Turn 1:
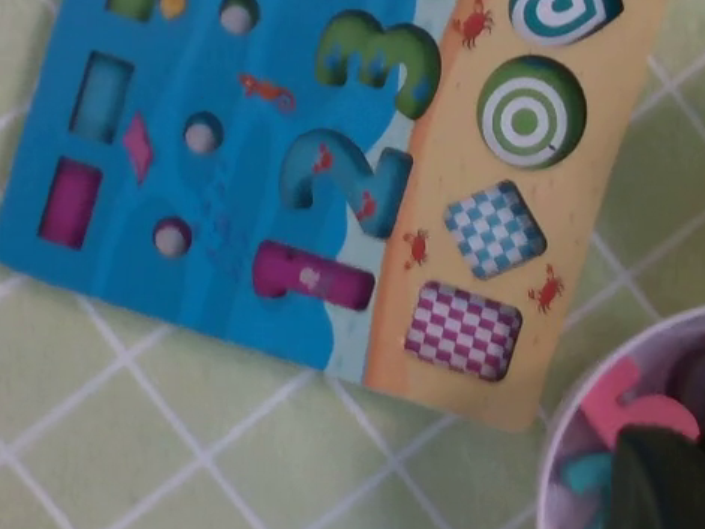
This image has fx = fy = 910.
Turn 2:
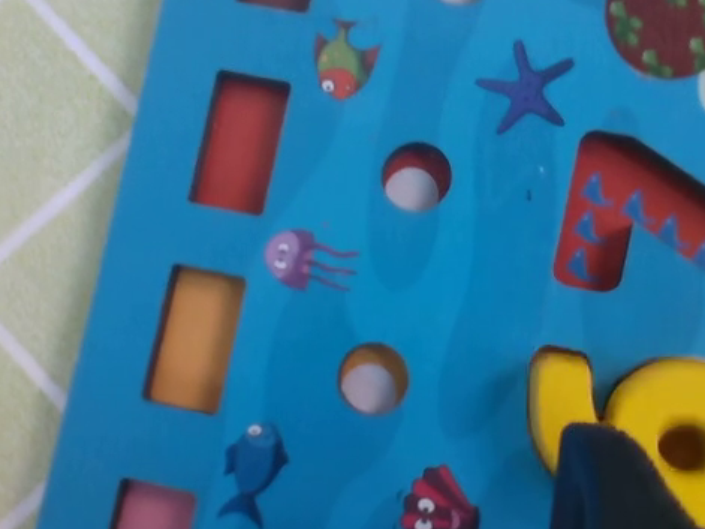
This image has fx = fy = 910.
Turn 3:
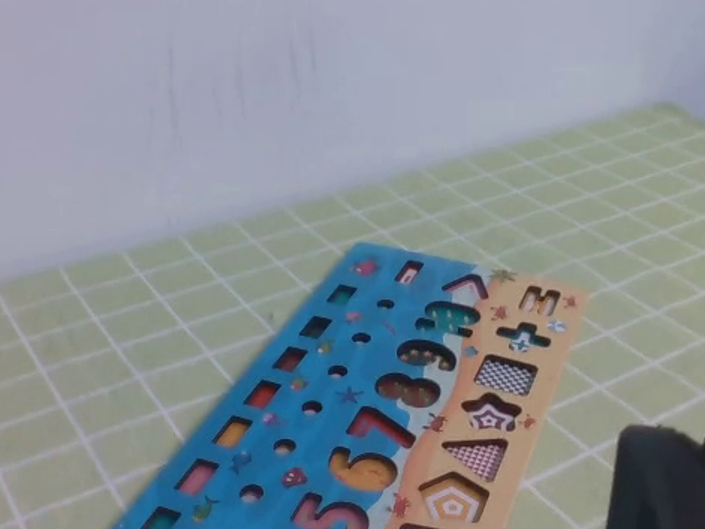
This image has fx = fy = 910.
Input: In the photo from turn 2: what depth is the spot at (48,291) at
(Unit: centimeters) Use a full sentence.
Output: The estimated depth of the spot at (48,291) from the camera is 17.9cm.
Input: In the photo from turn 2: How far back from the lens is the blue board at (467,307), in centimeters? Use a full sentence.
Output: Seen from the camera, the blue board at (467,307) lies at a depth of 15.8cm.
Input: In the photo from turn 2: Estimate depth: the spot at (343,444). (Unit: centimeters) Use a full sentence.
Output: The spot at (343,444) is at a depth of 15.7cm.
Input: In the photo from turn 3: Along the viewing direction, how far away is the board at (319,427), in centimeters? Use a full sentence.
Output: In camera coordinates, the board at (319,427) has a depth of 53.8cm.
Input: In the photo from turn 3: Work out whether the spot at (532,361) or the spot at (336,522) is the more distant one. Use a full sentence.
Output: Of the two, the spot at (532,361) and the spot at (336,522), the farther is the spot at (532,361).
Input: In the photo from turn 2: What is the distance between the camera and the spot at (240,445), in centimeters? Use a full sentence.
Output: Seen from the camera, the spot at (240,445) lies at a depth of 15.9cm.
